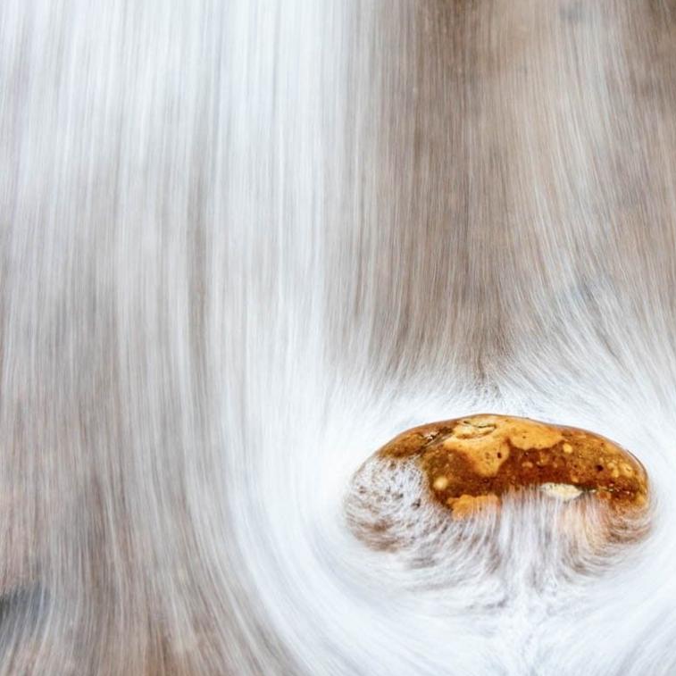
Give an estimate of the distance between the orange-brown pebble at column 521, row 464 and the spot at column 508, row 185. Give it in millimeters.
87 millimeters
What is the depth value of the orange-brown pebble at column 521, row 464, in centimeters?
34.7 centimeters
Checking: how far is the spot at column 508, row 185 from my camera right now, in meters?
0.374 meters
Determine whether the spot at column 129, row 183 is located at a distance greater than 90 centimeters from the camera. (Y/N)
N
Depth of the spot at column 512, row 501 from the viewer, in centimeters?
34.5 centimeters
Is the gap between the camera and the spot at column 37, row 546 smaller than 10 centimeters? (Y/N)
N
